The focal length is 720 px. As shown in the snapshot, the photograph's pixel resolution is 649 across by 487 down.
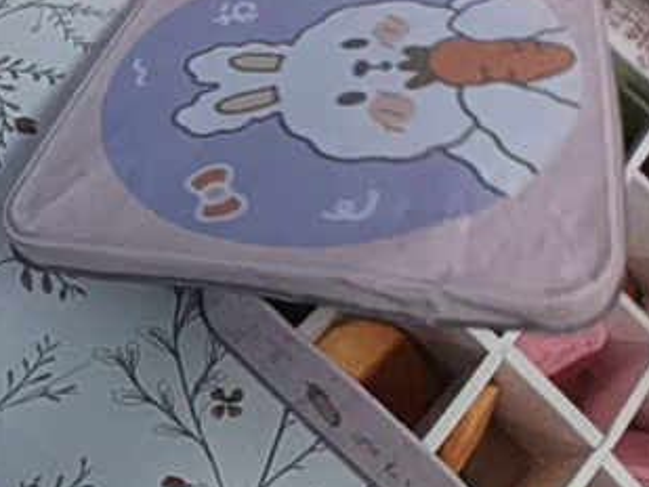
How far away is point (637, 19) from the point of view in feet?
1.186

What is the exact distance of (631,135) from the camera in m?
0.287

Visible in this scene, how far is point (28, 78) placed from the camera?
0.900ft

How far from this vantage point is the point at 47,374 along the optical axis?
0.226 m

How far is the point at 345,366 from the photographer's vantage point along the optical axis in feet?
0.713

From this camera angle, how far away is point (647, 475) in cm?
20.8

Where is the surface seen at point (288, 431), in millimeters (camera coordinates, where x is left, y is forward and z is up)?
(11, 235, -63)

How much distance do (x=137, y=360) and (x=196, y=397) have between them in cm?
2.4

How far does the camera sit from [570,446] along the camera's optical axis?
0.689 ft

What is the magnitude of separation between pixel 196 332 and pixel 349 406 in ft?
0.227

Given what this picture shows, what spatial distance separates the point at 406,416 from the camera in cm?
23.0

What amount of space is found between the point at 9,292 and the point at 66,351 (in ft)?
0.101

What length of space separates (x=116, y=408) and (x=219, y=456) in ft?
0.125

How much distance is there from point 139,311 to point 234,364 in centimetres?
3.8

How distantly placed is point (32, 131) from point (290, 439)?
0.155 m

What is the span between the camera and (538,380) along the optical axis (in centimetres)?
20.5

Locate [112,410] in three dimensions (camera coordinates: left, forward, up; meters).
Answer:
(0.070, 0.226, -0.055)

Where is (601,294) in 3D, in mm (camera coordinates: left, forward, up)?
(-63, 154, -11)
